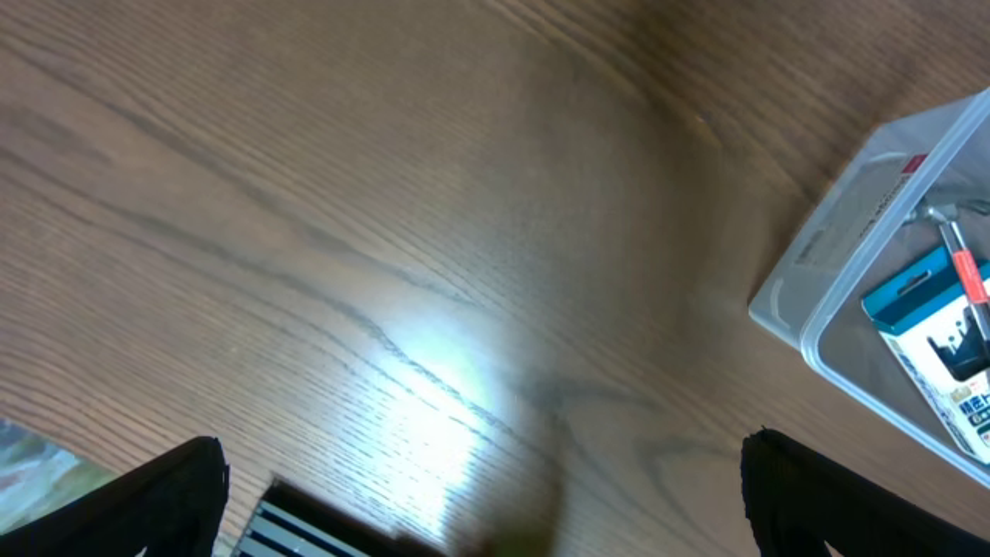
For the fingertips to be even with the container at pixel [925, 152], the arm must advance 20 centimeters.
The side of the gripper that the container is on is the right.
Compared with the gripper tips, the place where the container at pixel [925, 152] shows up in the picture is higher.
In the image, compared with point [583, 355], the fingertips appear lower.
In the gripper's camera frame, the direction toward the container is up.
